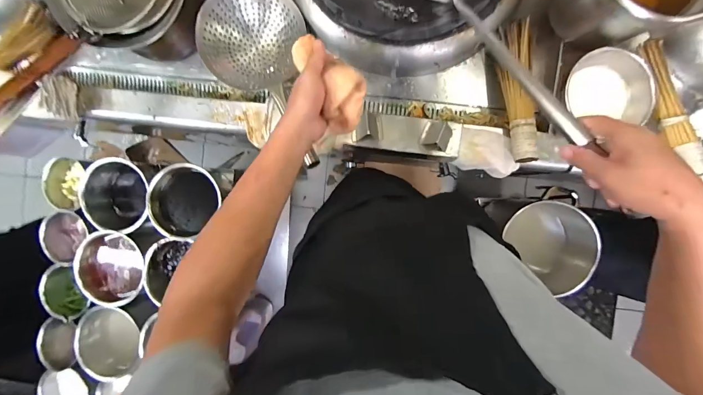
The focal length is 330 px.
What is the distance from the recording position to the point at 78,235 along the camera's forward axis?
2.631 ft

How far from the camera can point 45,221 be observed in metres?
0.723

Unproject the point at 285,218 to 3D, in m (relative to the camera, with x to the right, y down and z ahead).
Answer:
(-0.263, 0.082, 1.292)

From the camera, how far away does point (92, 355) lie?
72.2 cm

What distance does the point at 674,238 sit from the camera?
0.314 metres

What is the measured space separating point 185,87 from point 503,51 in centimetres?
70.4

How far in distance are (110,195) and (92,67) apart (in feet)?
1.086

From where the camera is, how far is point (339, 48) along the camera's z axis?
711 millimetres

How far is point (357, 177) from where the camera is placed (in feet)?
2.721

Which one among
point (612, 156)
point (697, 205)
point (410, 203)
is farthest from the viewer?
point (410, 203)

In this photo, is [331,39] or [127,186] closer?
[331,39]

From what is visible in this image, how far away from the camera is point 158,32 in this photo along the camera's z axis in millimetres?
653

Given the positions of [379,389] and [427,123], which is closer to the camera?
[379,389]

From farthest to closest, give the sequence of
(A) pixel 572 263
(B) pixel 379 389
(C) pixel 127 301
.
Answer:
(A) pixel 572 263 → (C) pixel 127 301 → (B) pixel 379 389

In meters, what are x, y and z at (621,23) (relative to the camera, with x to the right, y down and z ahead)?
(0.448, -0.289, 0.540)

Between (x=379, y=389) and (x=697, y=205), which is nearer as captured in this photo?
(x=379, y=389)

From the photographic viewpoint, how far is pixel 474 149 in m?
0.705

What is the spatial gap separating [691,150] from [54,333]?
144.4cm

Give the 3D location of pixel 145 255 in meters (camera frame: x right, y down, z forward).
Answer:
(-0.429, 0.120, 0.679)

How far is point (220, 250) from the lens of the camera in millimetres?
372

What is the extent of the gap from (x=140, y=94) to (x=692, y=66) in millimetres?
1193

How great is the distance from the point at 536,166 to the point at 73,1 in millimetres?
969

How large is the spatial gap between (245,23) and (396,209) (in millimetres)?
567
